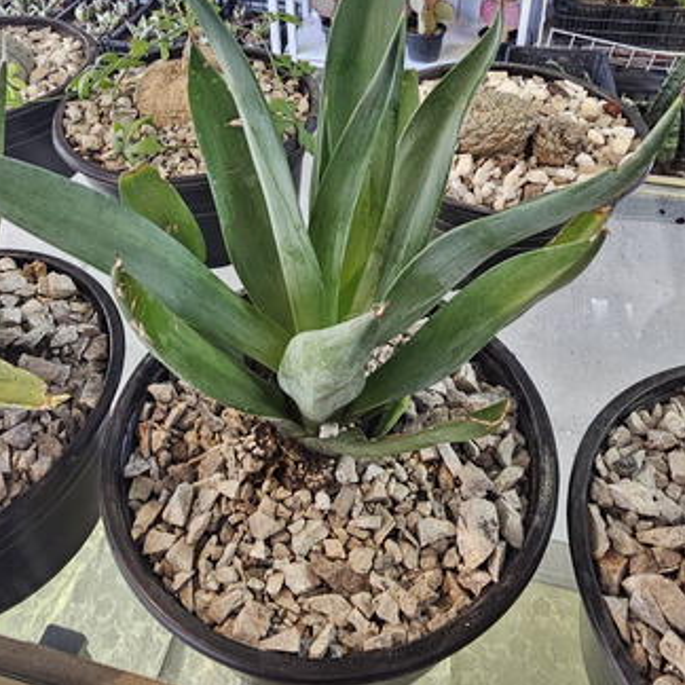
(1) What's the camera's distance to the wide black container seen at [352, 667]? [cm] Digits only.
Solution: 68.5
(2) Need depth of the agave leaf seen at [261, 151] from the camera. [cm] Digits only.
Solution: 66.3
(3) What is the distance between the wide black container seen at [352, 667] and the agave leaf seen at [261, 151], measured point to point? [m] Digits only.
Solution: 0.342
